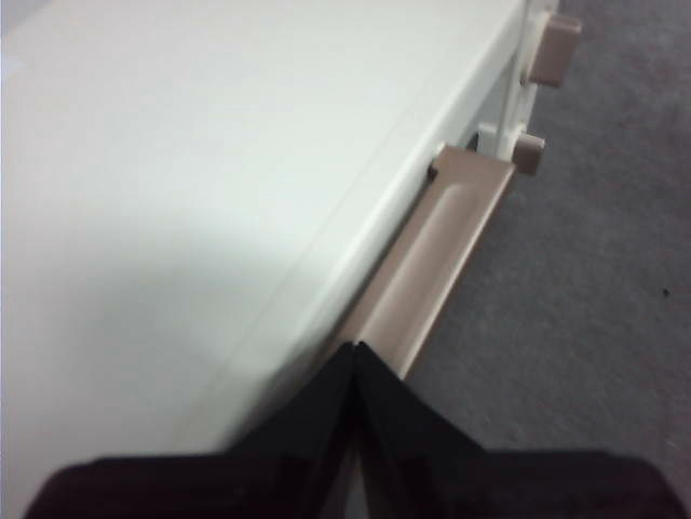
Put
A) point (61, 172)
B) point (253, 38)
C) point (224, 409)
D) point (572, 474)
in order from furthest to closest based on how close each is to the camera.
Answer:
point (253, 38) > point (61, 172) > point (224, 409) > point (572, 474)

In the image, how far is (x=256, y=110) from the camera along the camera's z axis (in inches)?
6.87

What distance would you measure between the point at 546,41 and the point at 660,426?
0.23m

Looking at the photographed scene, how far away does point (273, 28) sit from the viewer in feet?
0.65

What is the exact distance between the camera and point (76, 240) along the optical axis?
0.16m

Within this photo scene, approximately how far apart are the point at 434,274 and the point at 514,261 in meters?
0.23

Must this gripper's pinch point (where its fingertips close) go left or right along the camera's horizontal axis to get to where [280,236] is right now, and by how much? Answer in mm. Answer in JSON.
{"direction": "left", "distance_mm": 23}

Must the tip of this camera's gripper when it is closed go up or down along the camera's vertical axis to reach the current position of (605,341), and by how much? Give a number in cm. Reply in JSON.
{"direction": "down", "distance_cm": 2.3}

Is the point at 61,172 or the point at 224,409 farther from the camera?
the point at 61,172

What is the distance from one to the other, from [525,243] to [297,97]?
24.6 centimetres

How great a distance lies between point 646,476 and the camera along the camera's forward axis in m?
0.05

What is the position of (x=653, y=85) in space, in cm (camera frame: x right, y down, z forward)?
(26.2, -15.2, 42.9)

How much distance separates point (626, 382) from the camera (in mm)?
308

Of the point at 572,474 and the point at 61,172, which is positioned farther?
the point at 61,172

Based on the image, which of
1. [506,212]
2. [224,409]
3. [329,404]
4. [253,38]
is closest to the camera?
[329,404]

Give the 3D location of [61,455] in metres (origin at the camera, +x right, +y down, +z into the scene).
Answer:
(-0.073, 0.049, 0.122)

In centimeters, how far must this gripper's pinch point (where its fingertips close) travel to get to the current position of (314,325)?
2.0

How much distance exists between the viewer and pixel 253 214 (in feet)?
0.50

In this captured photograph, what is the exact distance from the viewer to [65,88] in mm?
197

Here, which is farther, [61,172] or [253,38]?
[253,38]

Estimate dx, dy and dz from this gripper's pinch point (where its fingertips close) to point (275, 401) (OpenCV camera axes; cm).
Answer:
(-2.2, 0.8, 0.7)

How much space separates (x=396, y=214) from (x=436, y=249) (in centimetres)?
1.7

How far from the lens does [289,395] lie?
0.14m

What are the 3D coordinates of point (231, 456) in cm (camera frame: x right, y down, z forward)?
(-1.4, 2.3, 5.7)

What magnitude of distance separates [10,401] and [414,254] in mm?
121

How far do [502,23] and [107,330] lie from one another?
17.2 cm

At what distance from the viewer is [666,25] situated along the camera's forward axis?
467mm
